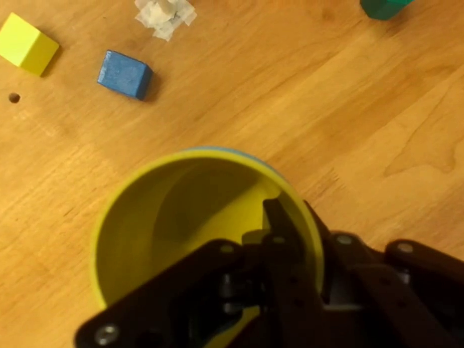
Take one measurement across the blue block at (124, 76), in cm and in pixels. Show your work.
Real size ≈ 2.9 cm
Edges: (119, 92), (132, 58)
Size in pixels = sqrt((132 - 119)^2 + (92 - 58)^2) = 36 px
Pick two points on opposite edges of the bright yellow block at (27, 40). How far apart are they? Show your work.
Real size ≈ 3.3 cm
Edges: (13, 63), (36, 28)
Size in pixels = sqrt((36 - 13)^2 + (63 - 28)^2) = 42 px
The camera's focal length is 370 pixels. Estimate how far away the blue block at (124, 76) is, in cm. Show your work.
Depth = focal length * real size / size in pixels = 370 * 2.9 / 36 = 29.8 cm
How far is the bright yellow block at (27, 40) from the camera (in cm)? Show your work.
Depth = focal length * real size / size in pixels = 370 * 3.3 / 42 = 29.1 cm
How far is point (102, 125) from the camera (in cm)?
33.0
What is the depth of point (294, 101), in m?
0.329
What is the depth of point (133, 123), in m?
0.330
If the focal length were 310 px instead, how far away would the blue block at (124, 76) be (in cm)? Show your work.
Depth = focal length * real size / size in pixels = 310 * 2.9 / 36 = 25.0 cm
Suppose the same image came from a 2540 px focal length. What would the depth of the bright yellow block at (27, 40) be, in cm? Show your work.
Depth = focal length * real size / size in pixels = 2540 * 3.3 / 42 = 199.6 cm
